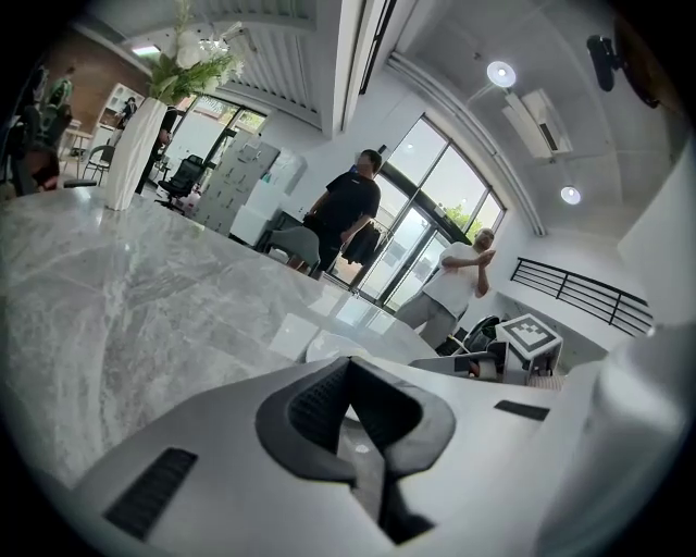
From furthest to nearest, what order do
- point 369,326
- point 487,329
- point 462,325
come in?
point 462,325
point 487,329
point 369,326

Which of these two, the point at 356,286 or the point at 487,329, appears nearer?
the point at 487,329

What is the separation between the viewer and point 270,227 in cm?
261.8

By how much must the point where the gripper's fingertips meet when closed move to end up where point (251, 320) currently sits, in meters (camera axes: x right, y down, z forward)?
(-0.142, 0.006, 0.102)

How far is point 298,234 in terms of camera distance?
1.449m

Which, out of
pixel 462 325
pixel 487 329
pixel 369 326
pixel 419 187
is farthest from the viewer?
pixel 462 325

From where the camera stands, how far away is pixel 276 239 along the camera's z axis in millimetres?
1344

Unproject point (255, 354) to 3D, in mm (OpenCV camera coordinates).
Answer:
(-107, 89, 170)

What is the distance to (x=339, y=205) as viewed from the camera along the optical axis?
152.8 centimetres

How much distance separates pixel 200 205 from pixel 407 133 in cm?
421.8

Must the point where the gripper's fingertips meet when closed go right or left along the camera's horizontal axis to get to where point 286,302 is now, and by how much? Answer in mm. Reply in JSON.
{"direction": "left", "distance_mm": 125}

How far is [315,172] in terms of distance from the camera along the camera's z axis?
272.0cm

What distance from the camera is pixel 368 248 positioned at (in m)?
2.874

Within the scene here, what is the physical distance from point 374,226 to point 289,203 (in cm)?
163.9

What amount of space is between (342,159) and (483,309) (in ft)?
16.504

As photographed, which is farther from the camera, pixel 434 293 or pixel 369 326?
pixel 434 293

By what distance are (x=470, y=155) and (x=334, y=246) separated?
433.4 cm

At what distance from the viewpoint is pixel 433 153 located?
297.7 centimetres

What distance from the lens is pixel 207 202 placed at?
2.210m

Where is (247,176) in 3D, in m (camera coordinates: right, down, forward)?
(-1.613, -1.666, 2.211)

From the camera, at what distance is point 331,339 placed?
0.900 feet

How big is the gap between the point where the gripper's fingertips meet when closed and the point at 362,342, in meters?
0.267

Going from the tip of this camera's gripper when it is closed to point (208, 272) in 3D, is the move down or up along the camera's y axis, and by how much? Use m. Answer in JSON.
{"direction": "up", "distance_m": 0.063}

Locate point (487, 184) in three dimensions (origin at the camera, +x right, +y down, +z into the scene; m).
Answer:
(3.716, -2.475, 3.188)

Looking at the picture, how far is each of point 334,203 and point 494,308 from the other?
16.968 ft

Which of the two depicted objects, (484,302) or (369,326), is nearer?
(369,326)

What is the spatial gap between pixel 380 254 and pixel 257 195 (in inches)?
102.06
